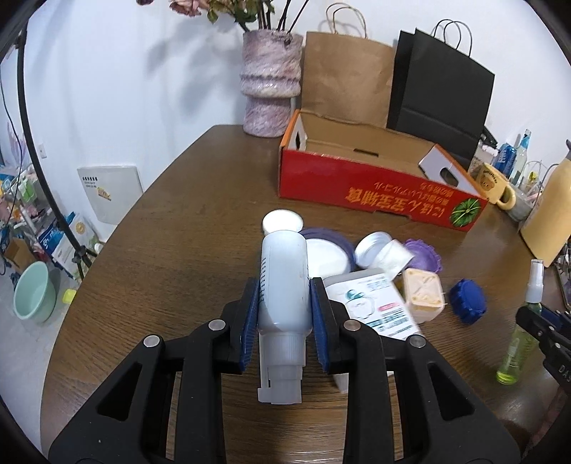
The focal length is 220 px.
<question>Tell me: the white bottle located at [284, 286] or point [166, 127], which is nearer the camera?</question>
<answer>the white bottle located at [284, 286]</answer>
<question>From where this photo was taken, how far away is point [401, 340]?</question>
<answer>6.9 centimeters</answer>
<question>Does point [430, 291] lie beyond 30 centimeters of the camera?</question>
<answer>no</answer>
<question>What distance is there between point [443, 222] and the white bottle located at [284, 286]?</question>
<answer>29.2 centimeters</answer>
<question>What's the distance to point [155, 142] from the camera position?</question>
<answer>57.8 centimeters</answer>
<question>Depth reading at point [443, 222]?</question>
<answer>26.8 centimeters</answer>
